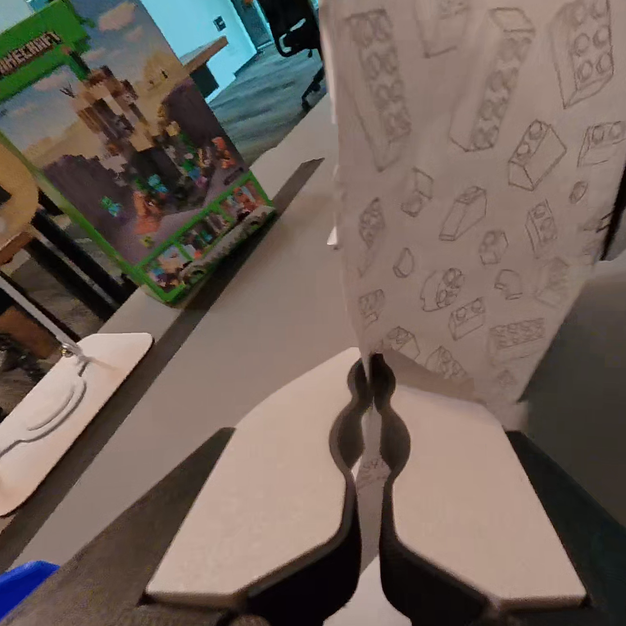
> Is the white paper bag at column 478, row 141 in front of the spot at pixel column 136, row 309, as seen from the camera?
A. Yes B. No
A
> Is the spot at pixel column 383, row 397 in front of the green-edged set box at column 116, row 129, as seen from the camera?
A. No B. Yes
B
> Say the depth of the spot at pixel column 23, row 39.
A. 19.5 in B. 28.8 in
A
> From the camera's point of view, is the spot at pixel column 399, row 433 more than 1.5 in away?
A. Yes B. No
A
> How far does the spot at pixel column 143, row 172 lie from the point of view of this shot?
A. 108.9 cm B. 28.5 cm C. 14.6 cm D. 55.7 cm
D
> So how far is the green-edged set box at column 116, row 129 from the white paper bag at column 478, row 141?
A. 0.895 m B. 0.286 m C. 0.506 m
C
